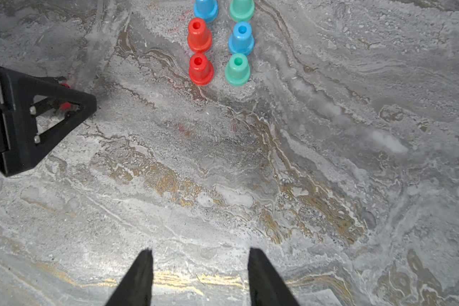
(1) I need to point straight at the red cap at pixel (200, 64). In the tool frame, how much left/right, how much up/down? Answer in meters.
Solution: Move 0.005 metres left and 0.035 metres up.
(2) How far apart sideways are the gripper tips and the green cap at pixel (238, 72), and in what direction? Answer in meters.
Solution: Looks like 0.031 metres right.
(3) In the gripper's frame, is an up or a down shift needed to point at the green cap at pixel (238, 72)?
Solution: Go up.
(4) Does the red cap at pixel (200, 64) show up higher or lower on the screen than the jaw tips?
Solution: In the shot, the red cap at pixel (200, 64) appears higher than the jaw tips.
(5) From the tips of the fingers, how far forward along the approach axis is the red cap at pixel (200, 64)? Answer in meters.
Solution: It's 0.170 metres.
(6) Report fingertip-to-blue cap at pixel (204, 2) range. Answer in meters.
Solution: Approximately 0.215 metres.
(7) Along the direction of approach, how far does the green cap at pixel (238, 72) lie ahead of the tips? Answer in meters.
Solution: About 0.158 metres, forward only.
